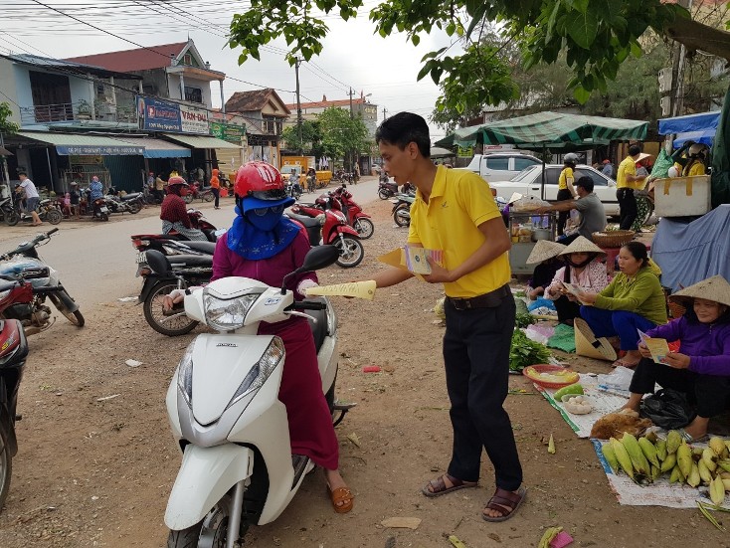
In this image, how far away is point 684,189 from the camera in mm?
6332

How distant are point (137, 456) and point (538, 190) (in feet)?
39.3

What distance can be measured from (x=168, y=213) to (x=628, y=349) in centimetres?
560

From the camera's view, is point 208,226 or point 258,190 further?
point 208,226

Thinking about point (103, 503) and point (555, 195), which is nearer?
point (103, 503)

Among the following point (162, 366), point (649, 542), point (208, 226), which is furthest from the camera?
point (208, 226)

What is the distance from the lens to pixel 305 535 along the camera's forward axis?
2637 millimetres

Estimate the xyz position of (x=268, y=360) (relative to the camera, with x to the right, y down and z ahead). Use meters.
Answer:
(-0.41, 0.36, 2.26)

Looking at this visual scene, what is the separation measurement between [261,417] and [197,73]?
33.0 meters

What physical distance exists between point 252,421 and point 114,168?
25179 millimetres

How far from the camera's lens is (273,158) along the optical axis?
128ft

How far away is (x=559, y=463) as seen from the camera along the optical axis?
10.5 ft

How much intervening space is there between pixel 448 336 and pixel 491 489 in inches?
36.6

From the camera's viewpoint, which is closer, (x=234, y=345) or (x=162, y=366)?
(x=234, y=345)

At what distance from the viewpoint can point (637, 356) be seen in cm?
455

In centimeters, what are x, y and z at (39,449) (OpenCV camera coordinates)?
(-217, 117, 360)

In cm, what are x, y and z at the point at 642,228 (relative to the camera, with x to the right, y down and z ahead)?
(665, -109, 1294)

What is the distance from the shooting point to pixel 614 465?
306 cm

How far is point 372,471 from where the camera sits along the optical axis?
10.4 ft

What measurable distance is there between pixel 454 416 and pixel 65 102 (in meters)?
26.2

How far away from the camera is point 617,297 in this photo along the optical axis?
14.6 ft

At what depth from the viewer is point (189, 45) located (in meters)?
30.7

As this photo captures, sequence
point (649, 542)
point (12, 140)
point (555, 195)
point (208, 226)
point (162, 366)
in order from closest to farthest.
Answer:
point (649, 542), point (162, 366), point (208, 226), point (555, 195), point (12, 140)
